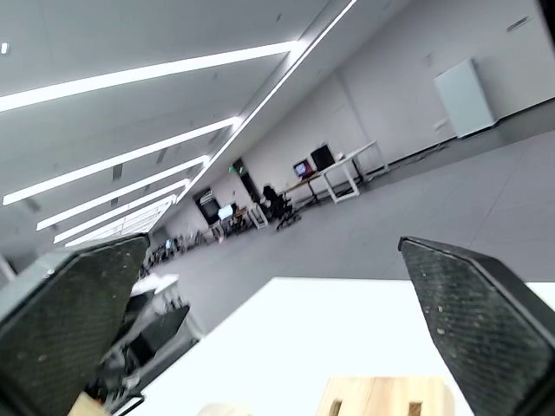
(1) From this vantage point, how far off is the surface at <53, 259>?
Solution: 62 millimeters
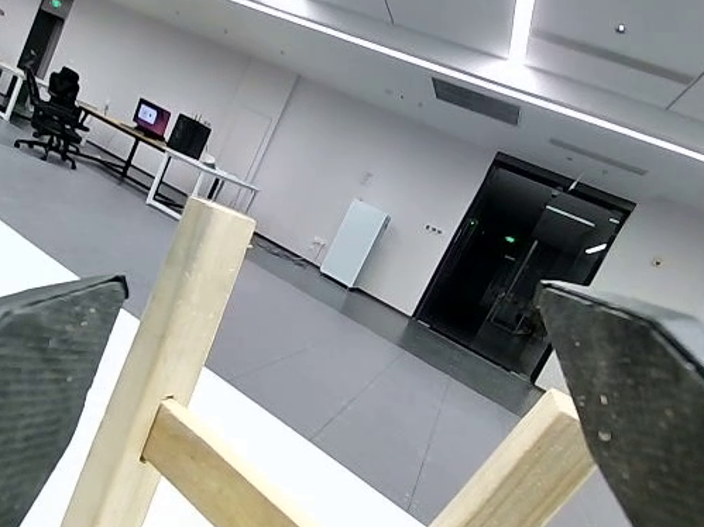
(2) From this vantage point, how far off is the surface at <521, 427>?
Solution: 152 millimeters
